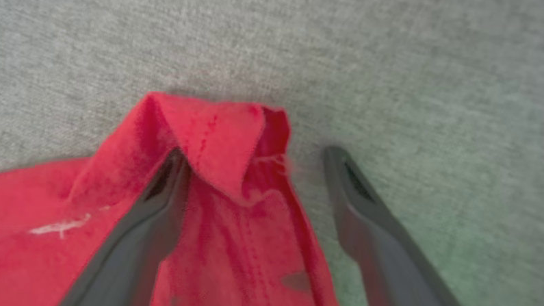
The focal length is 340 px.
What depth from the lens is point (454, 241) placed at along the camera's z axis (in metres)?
0.095

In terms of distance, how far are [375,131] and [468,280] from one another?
0.050m

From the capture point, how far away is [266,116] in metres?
0.088

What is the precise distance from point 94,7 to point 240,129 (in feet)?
0.181

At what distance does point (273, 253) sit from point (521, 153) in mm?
71

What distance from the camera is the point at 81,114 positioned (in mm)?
96

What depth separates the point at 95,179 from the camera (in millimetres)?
97

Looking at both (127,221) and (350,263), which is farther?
(350,263)

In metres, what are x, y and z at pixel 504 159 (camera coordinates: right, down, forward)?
(0.060, 0.001, 0.089)

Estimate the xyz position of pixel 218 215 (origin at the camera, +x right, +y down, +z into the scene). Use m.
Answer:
(-0.016, 0.018, 0.098)

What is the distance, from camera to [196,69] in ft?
0.297

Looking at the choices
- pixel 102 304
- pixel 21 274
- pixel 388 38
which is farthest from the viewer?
pixel 21 274

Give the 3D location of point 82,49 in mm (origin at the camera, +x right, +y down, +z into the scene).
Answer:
(-55, -30, 92)

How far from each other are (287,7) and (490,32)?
0.051 m

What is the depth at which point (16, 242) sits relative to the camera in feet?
0.348

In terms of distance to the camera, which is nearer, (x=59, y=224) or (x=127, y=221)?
(x=127, y=221)

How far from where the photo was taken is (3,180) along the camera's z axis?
102 millimetres

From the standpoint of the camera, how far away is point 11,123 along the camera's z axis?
0.098m

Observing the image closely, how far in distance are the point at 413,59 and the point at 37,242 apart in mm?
126

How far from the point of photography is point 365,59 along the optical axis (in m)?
0.087

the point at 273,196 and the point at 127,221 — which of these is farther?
the point at 273,196

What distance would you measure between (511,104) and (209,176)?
80mm

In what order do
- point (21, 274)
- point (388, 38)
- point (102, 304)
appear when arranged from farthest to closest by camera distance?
point (21, 274), point (388, 38), point (102, 304)
